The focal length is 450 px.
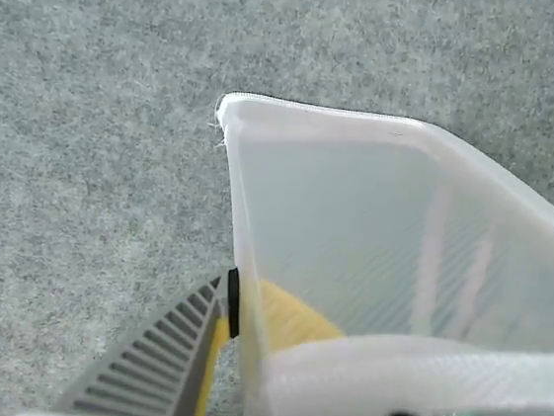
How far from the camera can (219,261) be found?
270 mm

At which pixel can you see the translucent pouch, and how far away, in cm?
(366, 228), 19.8 cm

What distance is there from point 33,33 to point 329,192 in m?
0.18

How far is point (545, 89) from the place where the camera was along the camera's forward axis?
0.28 m

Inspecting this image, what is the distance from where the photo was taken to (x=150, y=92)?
252mm

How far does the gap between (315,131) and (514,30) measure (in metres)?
0.16

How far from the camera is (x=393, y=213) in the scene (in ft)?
0.66

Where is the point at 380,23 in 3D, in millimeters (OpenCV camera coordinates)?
(59, -106, 263)

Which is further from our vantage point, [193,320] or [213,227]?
[213,227]

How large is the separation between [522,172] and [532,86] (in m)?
0.05

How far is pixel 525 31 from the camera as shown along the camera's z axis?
10.83 inches

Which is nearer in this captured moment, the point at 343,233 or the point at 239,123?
the point at 343,233

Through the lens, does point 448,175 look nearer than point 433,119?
Yes

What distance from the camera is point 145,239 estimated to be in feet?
0.86

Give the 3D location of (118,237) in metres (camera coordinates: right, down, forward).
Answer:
(-0.093, 0.017, 0.261)

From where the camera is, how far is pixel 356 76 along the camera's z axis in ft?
0.87

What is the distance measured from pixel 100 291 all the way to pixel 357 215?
6.37 inches

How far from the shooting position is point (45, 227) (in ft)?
0.84
